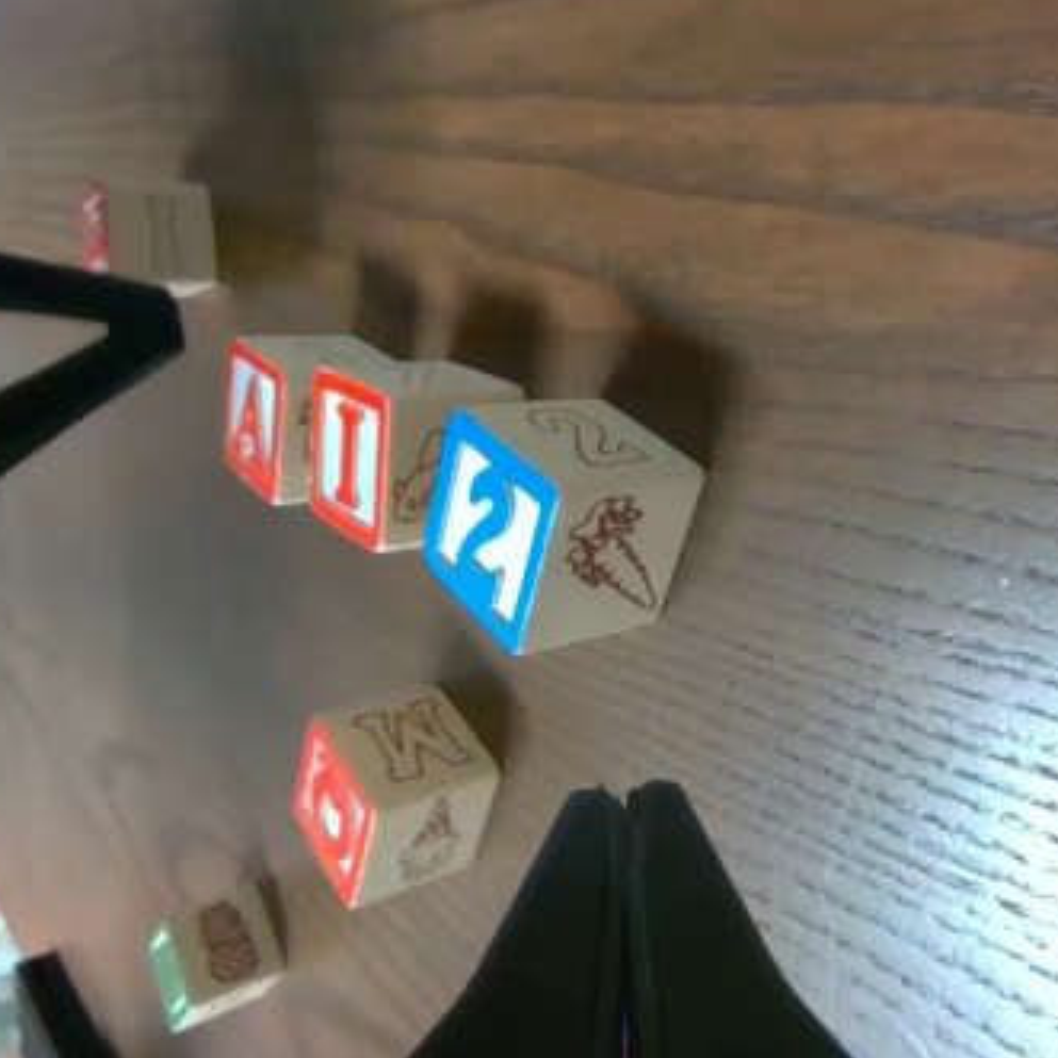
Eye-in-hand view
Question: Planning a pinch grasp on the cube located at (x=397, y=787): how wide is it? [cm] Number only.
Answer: 4.3

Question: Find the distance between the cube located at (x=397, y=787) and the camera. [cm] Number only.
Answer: 20.5

